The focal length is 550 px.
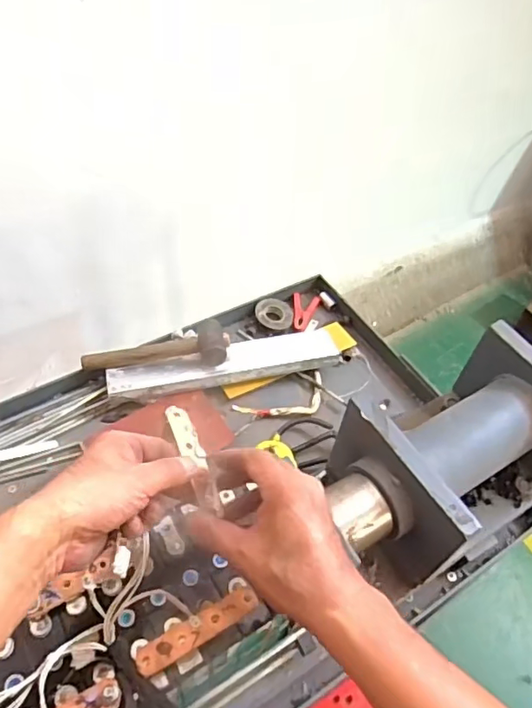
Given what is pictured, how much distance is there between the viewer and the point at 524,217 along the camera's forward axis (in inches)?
89.60

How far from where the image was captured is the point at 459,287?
217.2 centimetres

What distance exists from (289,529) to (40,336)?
123.8cm

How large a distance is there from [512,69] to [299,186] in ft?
2.610

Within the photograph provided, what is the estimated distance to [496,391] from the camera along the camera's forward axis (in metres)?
0.739

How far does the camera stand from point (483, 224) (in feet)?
7.091

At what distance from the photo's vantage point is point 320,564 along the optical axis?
37.6 centimetres

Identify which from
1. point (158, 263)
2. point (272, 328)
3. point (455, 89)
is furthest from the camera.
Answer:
point (455, 89)

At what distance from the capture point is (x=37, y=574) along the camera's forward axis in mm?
351

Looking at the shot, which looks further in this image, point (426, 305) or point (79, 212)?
point (426, 305)

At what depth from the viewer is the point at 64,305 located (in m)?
1.449

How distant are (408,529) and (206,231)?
1148 mm

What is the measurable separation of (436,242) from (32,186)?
1.421 meters

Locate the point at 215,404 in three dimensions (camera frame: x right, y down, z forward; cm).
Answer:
(-8.8, 8.8, 95.9)

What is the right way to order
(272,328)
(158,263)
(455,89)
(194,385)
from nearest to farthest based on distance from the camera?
(194,385), (272,328), (158,263), (455,89)

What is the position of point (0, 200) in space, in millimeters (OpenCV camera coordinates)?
(-609, -353, 1264)

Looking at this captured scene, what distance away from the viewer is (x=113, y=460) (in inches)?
16.16

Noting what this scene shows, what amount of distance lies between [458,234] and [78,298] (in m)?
1.435

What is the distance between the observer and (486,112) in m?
1.853

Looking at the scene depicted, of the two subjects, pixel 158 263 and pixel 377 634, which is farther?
pixel 158 263

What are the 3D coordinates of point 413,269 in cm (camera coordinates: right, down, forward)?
(55.2, -31.6, 206.0)

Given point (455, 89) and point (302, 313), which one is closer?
point (302, 313)

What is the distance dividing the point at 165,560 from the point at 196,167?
3.998 feet
